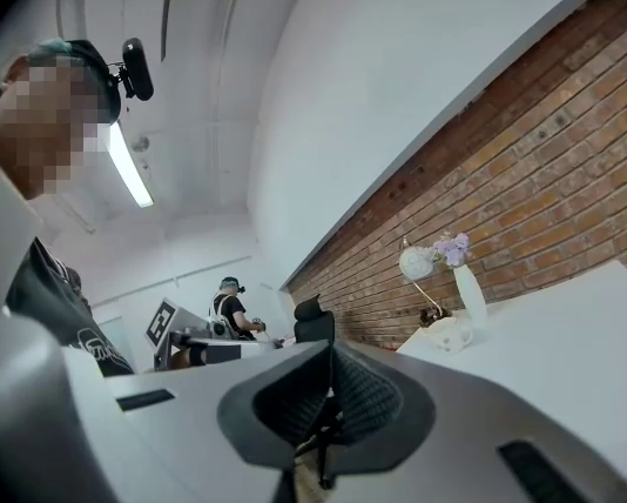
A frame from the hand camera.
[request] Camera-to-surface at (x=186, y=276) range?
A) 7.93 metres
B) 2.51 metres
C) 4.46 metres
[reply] B
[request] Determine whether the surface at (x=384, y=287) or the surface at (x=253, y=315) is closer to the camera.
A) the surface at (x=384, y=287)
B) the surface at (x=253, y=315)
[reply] A
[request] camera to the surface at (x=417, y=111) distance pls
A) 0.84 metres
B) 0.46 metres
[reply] B
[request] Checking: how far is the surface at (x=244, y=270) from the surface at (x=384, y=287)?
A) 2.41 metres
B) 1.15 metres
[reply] A
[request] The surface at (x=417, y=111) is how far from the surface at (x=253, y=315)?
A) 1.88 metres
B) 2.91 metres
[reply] B
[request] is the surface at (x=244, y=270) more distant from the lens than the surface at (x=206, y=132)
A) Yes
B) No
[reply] A
